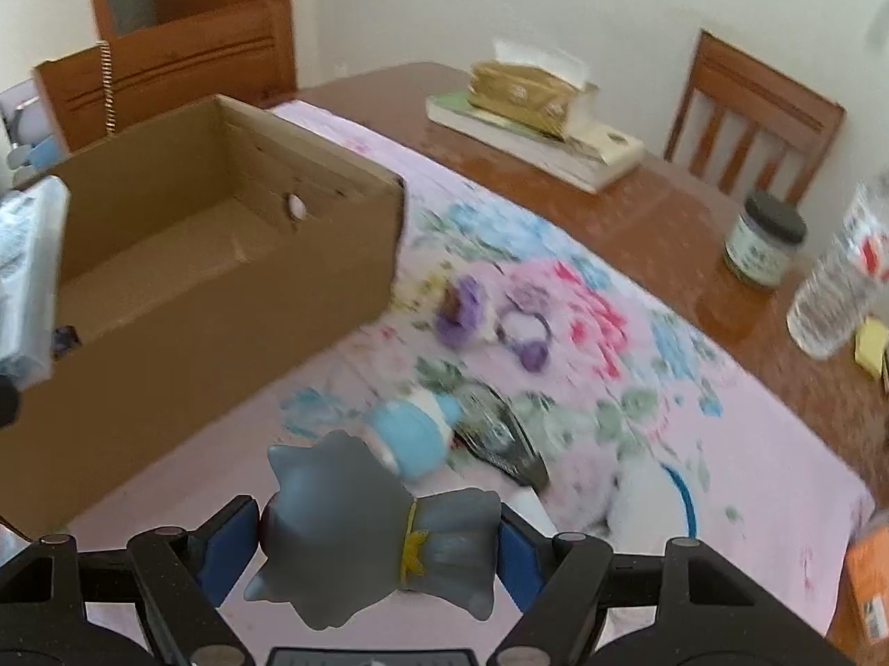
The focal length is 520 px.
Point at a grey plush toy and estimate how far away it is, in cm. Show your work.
Pixel: (345, 535)
Edges: (262, 519), (495, 558)
Apparent size = sqrt((495 - 262)**2 + (558 - 519)**2) = 236 px
True size ~ 6.3 cm
Depth = focal length * true size / apparent size = 520 * 6.3 / 236 = 13.9 cm
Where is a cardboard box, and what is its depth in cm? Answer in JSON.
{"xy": [194, 290], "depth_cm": 22.5}
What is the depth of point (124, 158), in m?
0.351
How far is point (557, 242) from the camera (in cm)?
41.7
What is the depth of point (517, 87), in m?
0.501
